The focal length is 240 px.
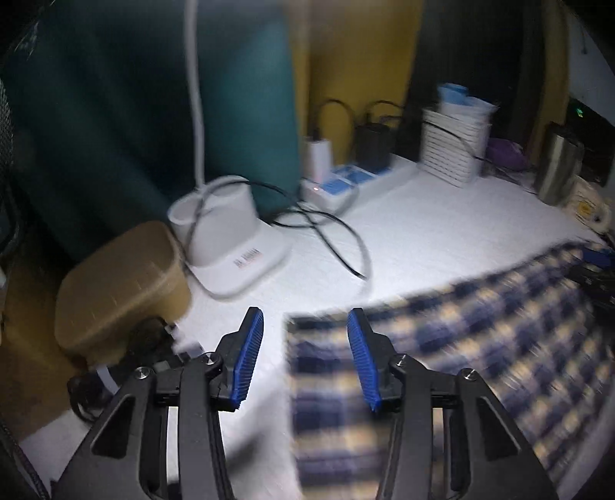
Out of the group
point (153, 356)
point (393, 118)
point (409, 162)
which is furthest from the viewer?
point (409, 162)

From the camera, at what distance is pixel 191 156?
0.20 metres

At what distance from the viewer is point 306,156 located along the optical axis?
11.61 inches

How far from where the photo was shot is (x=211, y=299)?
0.22m

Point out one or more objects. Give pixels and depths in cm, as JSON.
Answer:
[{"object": "brown box", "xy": [119, 285], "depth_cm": 16.1}, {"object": "pants", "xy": [481, 346], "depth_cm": 14.1}]

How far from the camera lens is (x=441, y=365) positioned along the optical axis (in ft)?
0.45

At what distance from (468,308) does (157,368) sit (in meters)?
0.28

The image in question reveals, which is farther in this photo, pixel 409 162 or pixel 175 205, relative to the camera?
pixel 409 162

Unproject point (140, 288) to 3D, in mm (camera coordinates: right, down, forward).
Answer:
(-138, 29, 160)

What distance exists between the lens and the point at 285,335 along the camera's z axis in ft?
0.62

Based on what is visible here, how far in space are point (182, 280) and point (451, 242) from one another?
11.67 inches

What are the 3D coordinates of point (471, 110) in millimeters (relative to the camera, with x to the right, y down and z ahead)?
(254, -220, 244)

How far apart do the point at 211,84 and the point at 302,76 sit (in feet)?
0.29

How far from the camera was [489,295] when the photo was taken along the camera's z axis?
0.17 meters

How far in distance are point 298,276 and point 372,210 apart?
5.69 inches

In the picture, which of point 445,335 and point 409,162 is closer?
point 445,335

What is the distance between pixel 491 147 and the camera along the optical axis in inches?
13.70

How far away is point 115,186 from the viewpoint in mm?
173
